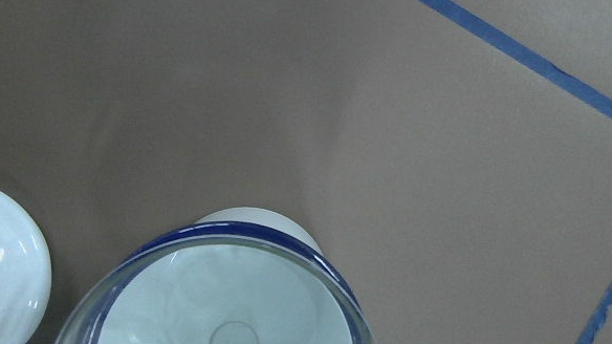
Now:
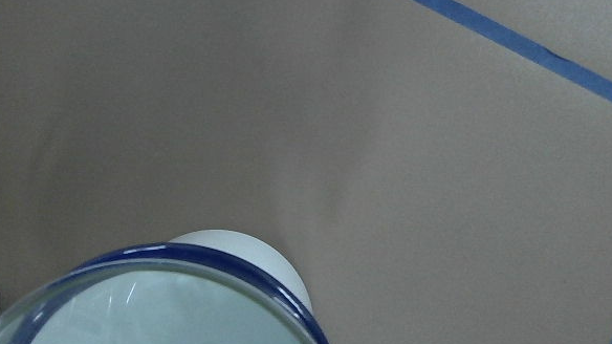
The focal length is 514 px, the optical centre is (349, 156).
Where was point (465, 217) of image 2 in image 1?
[469, 209]
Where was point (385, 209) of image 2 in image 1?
[399, 198]
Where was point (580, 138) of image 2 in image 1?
[575, 146]
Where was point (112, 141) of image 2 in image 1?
[160, 123]
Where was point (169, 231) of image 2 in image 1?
[207, 206]
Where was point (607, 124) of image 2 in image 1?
[600, 135]
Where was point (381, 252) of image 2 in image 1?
[394, 235]
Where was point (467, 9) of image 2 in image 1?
[485, 24]
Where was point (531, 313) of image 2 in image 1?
[520, 295]
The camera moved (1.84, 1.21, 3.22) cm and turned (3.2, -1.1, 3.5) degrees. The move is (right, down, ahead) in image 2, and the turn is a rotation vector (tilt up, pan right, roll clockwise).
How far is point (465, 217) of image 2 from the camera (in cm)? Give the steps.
In image 1: (469, 209)
Lens distortion: small
Without the rotation = (469, 209) rotated by (-3.2, 1.1, -3.5) degrees = (484, 231)
Shift in x = 484 - 465 = 19 px
Pixels from centre = 484 - 349 = 135 px
Depth = (focal length * move right - pixels from centre * move ahead) / shift = (514 * 1.84 - 135 * 3.22) / 19 = (945.76 - 434.7) / 19 = 511.06 / 19 = 26.9 cm
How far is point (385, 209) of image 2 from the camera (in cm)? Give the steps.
In image 1: (399, 198)
Lens distortion: small
Without the rotation = (399, 198) rotated by (-3.2, 1.1, -3.5) degrees = (413, 224)
Shift in x = 413 - 385 = 28 px
Pixels from centre = 413 - 349 = 64 px
Depth = (focal length * move right - pixels from centre * move ahead) / shift = (514 * 1.84 - 64 * 3.22) / 28 = (945.76 - 206.08) / 28 = 739.68 / 28 = 26.4 cm
